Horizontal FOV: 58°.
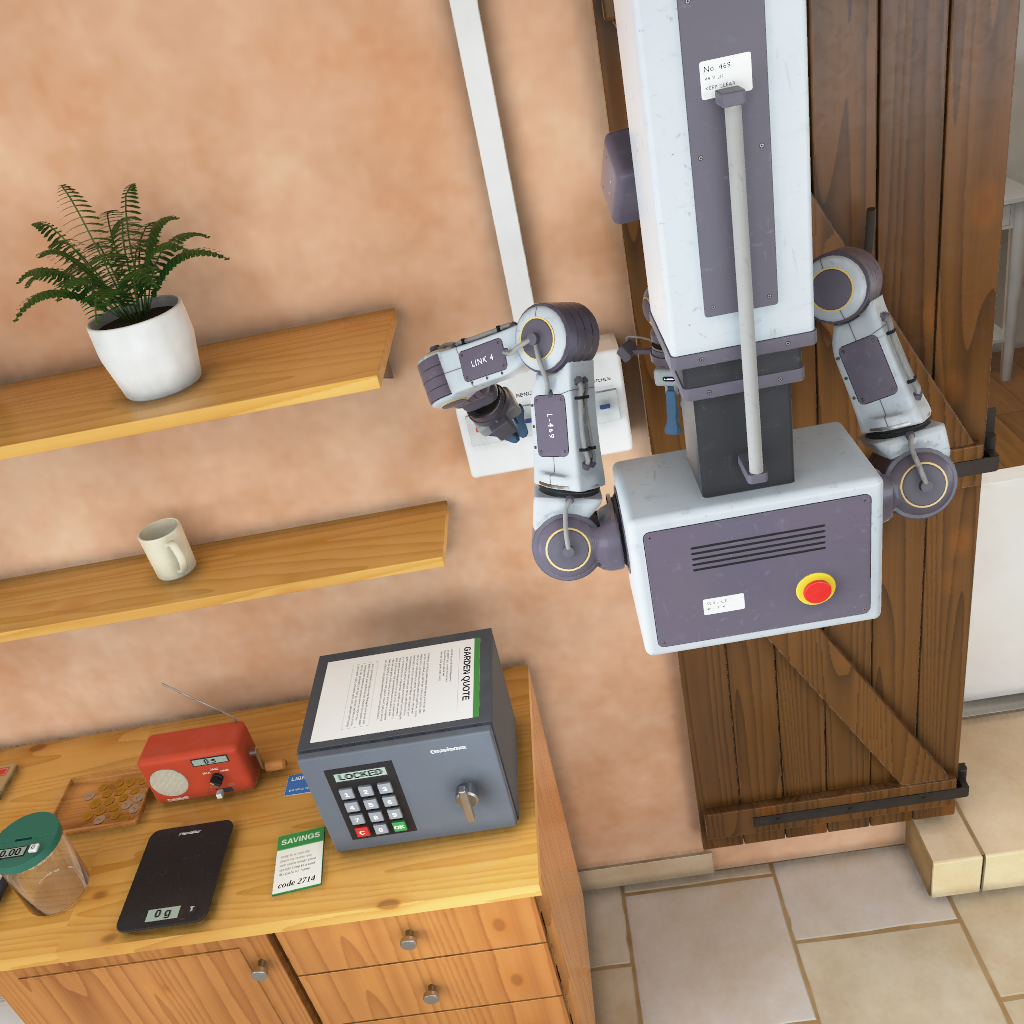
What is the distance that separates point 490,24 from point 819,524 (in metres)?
0.90

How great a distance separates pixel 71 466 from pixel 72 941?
2.826ft

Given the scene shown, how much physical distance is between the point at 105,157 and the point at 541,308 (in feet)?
2.73

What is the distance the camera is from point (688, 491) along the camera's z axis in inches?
43.82

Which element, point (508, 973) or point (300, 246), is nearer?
point (300, 246)

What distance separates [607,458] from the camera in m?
1.79

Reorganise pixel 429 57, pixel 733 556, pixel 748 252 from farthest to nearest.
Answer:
pixel 429 57
pixel 733 556
pixel 748 252

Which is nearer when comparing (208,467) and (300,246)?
(300,246)

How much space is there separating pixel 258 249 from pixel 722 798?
1.59m

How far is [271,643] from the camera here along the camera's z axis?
201.5 cm

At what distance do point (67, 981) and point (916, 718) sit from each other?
181.7 centimetres

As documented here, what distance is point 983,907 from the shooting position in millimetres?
2215

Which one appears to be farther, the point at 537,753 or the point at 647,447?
the point at 537,753

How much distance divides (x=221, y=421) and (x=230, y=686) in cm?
65.9

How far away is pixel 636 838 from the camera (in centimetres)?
236.8

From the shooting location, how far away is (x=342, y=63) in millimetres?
1426

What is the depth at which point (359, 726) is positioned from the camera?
161.3cm

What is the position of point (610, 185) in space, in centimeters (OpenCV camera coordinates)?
(11.9, -39.5, 112.7)

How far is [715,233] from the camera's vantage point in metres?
0.91

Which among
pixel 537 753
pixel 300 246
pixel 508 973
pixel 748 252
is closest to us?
pixel 748 252

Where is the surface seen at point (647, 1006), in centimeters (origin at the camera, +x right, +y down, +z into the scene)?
(31.6, 115.2, 217.0)

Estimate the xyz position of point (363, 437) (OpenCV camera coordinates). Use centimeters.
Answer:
(-28.1, -14.1, 176.0)

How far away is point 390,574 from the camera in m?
1.68
